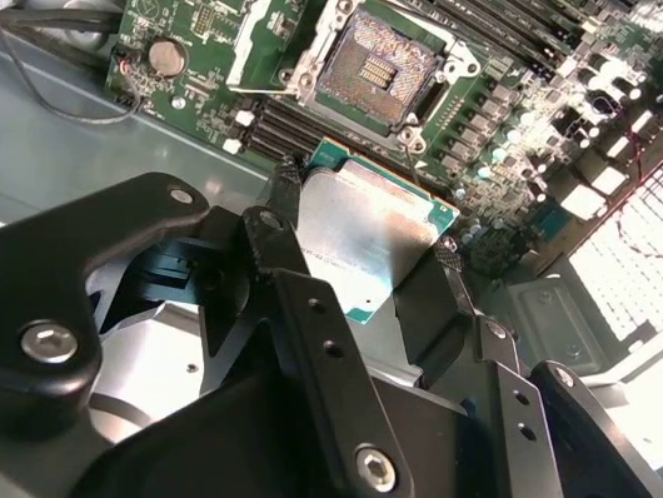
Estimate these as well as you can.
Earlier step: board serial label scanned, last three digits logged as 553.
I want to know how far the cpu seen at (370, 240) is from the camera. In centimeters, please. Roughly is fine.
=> 15
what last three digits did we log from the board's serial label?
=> 553
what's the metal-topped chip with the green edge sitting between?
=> the gripper's two black fingers
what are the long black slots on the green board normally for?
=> plugging in memory modules
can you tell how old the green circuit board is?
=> No, its age can't be told from the photo.
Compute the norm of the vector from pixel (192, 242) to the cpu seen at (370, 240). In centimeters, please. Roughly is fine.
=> 6
